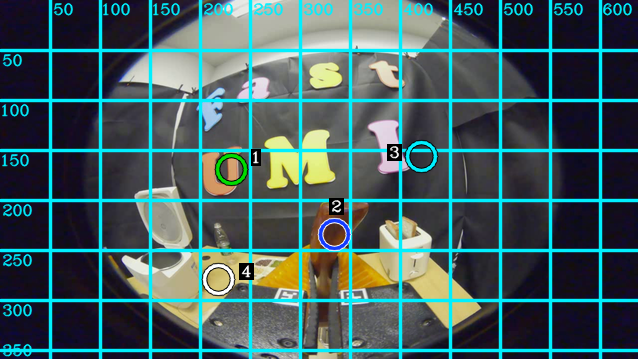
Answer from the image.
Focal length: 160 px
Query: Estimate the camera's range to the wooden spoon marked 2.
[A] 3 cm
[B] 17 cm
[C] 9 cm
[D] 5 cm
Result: [C] 9 cm
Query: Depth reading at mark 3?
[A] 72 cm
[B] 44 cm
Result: [A] 72 cm
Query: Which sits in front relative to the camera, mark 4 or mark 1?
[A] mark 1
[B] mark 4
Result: [B] mark 4
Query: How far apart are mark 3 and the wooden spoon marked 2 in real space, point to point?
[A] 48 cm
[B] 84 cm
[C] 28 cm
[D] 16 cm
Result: [B] 84 cm
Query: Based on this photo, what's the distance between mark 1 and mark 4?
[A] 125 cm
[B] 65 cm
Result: [B] 65 cm
